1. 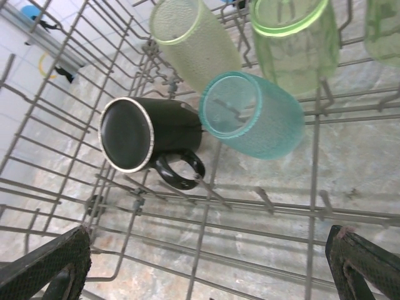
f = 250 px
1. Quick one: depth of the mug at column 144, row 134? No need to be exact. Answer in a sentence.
I'd estimate 24 centimetres.
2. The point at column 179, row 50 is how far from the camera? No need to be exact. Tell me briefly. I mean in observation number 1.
Roughly 24 centimetres.
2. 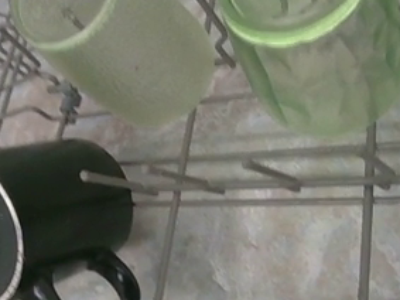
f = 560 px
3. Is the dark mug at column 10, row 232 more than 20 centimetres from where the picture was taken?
Yes
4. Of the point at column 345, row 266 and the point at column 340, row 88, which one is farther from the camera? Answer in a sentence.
The point at column 345, row 266 lies farther out.
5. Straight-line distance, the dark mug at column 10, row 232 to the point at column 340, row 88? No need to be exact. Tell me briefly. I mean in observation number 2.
Roughly 16 centimetres in a straight line.
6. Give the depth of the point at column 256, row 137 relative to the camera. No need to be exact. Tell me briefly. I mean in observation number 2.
Looks like 36 centimetres.
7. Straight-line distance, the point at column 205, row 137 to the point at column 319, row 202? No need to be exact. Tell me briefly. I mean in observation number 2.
About 10 centimetres apart.
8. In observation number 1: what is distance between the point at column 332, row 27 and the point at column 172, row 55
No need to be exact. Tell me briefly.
Close to 15 centimetres.
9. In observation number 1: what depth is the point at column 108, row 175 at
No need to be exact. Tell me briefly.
Estimated at 43 centimetres.
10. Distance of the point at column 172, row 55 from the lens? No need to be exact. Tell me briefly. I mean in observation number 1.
Maybe 25 centimetres.
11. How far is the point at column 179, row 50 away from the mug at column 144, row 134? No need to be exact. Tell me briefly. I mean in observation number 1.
Close to 9 centimetres.
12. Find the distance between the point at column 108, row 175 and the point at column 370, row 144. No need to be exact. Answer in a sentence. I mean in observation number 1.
It comes to 39 centimetres.
